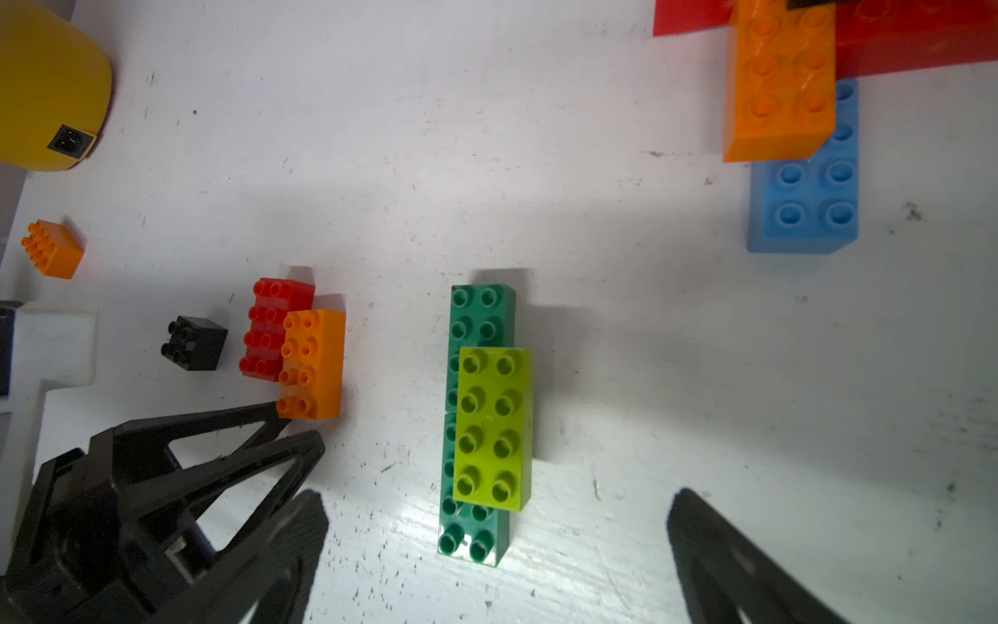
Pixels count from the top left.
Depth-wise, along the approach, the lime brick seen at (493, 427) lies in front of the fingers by 5.4 centimetres.
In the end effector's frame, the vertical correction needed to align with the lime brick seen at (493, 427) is 2.5 centimetres down.
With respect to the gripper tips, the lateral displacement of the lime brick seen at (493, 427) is 0.2 centimetres to the left.
